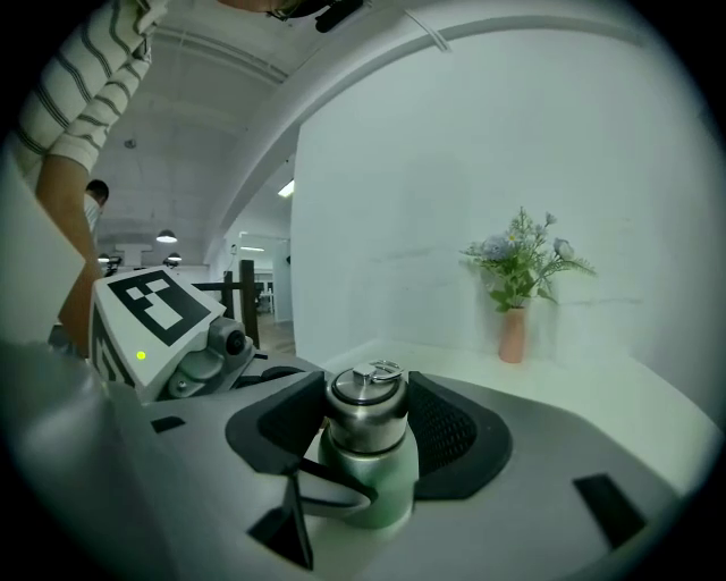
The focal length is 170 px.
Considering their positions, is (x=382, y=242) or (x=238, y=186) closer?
(x=382, y=242)

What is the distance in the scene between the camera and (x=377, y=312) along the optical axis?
597 mm

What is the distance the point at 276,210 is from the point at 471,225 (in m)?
4.564

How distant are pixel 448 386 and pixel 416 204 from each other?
53.3 centimetres

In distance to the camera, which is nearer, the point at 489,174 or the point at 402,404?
the point at 402,404

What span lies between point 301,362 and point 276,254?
4.728 meters

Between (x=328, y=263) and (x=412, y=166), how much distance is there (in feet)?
1.658

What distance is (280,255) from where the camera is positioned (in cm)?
426.2

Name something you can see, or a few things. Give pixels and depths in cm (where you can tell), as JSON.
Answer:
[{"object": "steel lid", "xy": [366, 398], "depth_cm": 8.9}, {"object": "green bottle", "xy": [391, 481]}]

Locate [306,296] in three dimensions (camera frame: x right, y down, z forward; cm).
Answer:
(-29.2, 3.8, 85.6)

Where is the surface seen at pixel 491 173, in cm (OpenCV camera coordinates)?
(35.0, -31.8, 35.0)

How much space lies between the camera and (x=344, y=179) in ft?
2.205

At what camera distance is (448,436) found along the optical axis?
6.3 cm

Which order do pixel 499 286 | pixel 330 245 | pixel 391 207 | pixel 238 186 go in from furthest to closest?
pixel 238 186 > pixel 330 245 > pixel 391 207 > pixel 499 286

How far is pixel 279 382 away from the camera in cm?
8.2

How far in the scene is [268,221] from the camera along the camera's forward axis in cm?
380.9

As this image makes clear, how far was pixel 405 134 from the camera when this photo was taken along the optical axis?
488 mm

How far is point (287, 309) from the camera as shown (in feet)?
14.670
